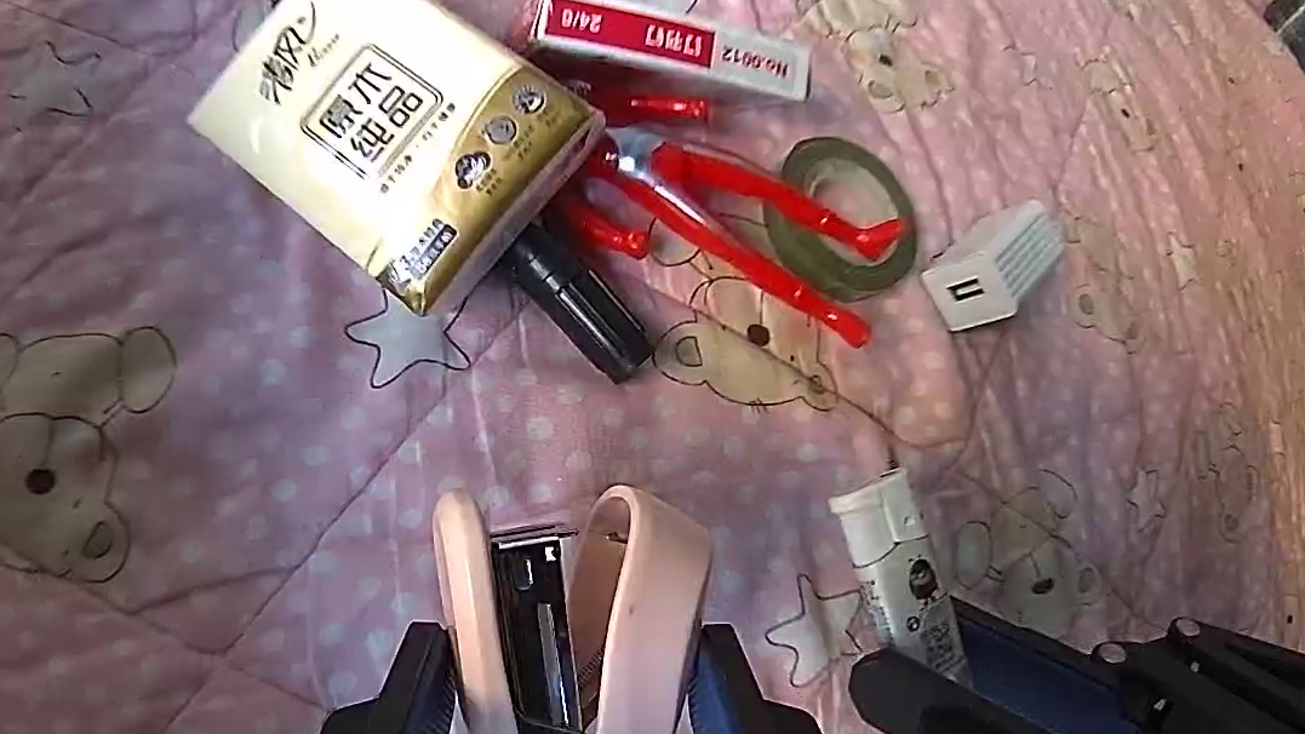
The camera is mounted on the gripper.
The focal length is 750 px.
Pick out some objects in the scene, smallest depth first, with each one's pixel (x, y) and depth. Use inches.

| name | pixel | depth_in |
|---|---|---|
| black marker | [578, 299] | 6.6 |
| red handled pliers | [660, 176] | 6.8 |
| white eraser | [984, 277] | 7.4 |
| green tape roll | [810, 256] | 7.6 |

